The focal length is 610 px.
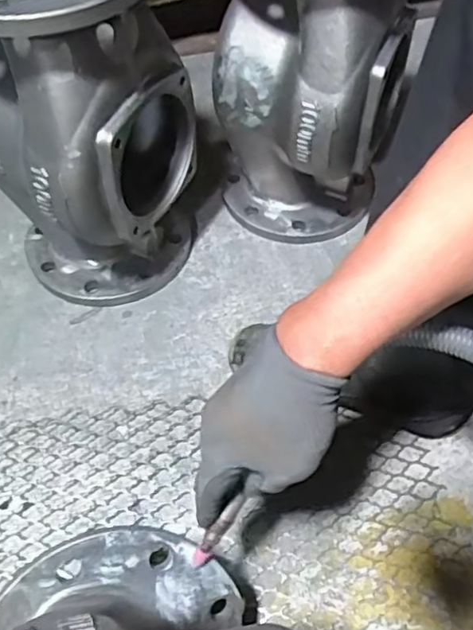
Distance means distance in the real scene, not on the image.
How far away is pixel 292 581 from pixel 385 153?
0.646 meters

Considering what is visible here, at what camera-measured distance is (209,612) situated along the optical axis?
0.479m

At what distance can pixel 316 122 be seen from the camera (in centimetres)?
66.1

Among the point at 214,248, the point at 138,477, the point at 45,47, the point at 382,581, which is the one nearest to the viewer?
the point at 45,47

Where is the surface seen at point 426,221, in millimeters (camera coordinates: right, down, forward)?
(105, -51, 334)

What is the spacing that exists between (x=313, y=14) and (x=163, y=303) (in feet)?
1.209

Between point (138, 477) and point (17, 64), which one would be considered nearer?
point (17, 64)

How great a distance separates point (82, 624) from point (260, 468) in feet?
0.473

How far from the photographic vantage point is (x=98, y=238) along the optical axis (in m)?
0.648

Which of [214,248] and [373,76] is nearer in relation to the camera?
[373,76]

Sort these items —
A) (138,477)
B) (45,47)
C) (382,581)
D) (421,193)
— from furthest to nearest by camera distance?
(138,477), (382,581), (45,47), (421,193)

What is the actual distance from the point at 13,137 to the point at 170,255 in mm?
249

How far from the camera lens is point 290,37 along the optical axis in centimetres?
66.3

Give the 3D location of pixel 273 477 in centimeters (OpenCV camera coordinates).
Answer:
(2.5, 10.8, 39.6)

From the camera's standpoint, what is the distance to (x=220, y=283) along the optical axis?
2.602 feet

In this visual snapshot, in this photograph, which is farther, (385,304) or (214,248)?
(214,248)

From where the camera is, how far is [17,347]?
2.389ft

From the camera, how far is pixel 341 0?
0.606 metres

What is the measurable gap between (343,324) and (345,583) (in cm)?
33.4

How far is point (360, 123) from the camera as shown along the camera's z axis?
675 mm

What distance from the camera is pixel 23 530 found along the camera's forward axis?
1.943 ft

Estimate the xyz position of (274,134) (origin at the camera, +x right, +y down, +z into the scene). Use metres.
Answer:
(0.045, -0.211, 0.720)

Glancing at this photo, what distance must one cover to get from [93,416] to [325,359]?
1.283 feet
